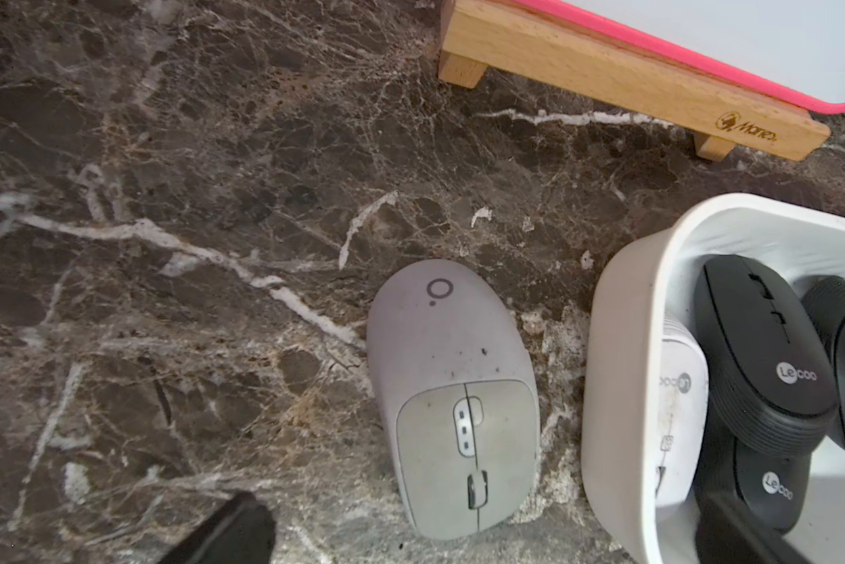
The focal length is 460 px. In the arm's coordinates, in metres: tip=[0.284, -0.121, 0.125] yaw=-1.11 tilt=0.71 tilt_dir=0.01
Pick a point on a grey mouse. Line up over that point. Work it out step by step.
Grey mouse: pixel (451, 372)
Where the gripper would land: (409, 439)
Error right in the image ≈ 0.014 m
Error up in the image ≈ 0.022 m
Image right, in the arm's axes = (cos(yaw), sin(yaw)) = (cos(-1.11), sin(-1.11)) = (0.445, -0.896)
Image up, in the arm's axes = (-sin(yaw), cos(yaw)) = (0.896, 0.445)
Move = error right × image right + error up × image up = 0.014 × (0.445, -0.896) + 0.022 × (0.896, 0.445) = (0.026, -0.003) m
New position = tip + move = (0.284, -0.121) + (0.026, -0.003) = (0.310, -0.124) m
Length of the move = √(0.026² + (-0.003)²) = 0.026 m
Lined up already (within 0.02 m)? 0.026 ≥ 0.02, so no
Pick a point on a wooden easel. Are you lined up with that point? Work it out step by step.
Wooden easel: pixel (492, 34)
Where the gripper would land: (409, 439)
Error right in the image ≈ 0.022 m
Error up in the image ≈ 0.138 m
Image right, in the arm's axes = (cos(yaw), sin(yaw)) = (cos(-1.11), sin(-1.11)) = (0.445, -0.896)
Image up, in the arm's axes = (-sin(yaw), cos(yaw)) = (0.896, 0.445)
Move = error right × image right + error up × image up = 0.022 × (0.445, -0.896) + 0.138 × (0.896, 0.445) = (0.133, 0.042) m
New position = tip + move = (0.284, -0.121) + (0.133, 0.042) = (0.417, -0.079) m
Length of the move = √(0.133² + 0.042²) = 0.139 m
Lined up (within 0.02 m)? 0.139 ≥ 0.02, so no
